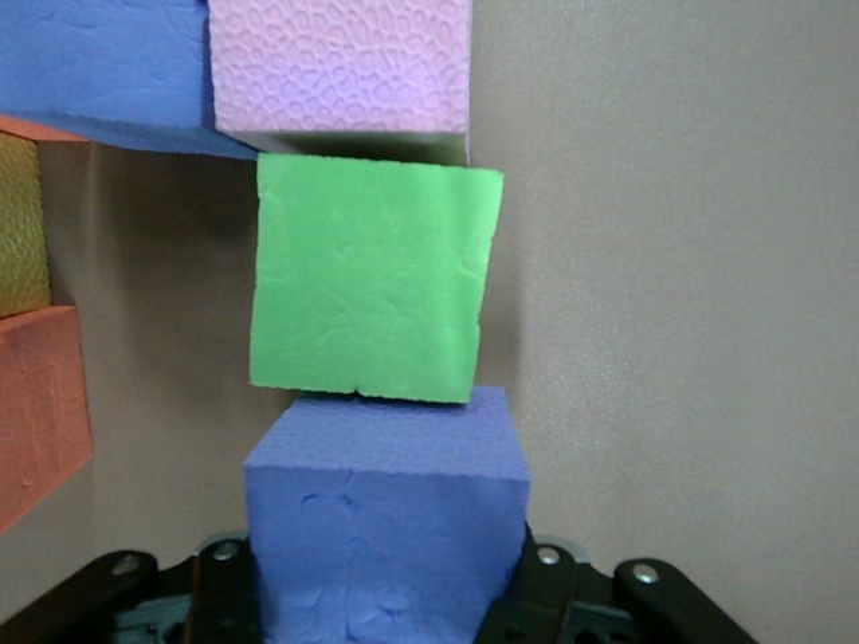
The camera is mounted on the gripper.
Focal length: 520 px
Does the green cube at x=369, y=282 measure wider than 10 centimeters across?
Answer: no
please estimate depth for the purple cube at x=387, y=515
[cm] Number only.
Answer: 11.0
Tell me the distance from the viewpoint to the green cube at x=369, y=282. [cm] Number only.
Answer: 12.4
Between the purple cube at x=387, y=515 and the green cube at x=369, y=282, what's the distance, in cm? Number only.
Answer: 5.3
